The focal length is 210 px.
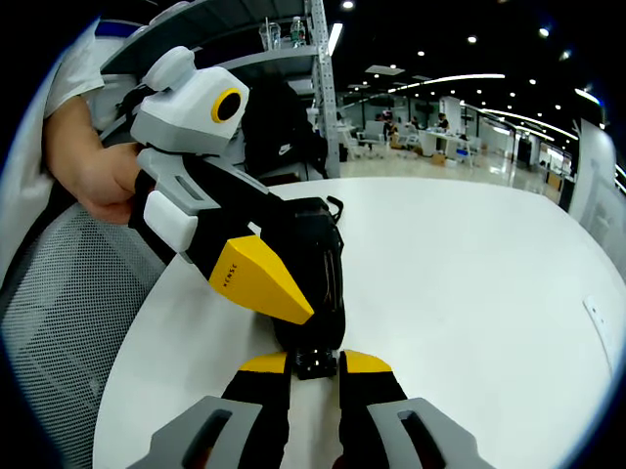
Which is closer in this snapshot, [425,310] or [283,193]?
[425,310]

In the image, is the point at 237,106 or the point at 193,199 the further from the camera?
the point at 237,106

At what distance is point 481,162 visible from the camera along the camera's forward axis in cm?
331.5

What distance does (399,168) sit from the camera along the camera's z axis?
3.106 m

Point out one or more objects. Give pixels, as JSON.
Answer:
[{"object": "white sleeve", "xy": [72, 69]}]

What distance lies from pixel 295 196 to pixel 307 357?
363 mm

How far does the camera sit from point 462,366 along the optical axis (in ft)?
0.356

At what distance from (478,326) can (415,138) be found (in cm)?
512.6

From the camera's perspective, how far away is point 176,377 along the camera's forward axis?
0.116 meters

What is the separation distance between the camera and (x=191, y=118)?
3.23 inches

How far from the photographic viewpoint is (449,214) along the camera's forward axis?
306mm

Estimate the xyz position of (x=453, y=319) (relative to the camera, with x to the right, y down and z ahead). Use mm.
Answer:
(121, 64, 146)

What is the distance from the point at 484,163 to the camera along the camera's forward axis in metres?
3.279

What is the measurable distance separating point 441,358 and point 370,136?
516.3 centimetres

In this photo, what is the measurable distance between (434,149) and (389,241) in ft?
15.478

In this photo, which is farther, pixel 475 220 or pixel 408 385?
pixel 475 220

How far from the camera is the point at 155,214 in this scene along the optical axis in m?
0.067

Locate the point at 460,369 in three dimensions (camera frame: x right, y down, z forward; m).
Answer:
(0.107, 0.092, 0.107)
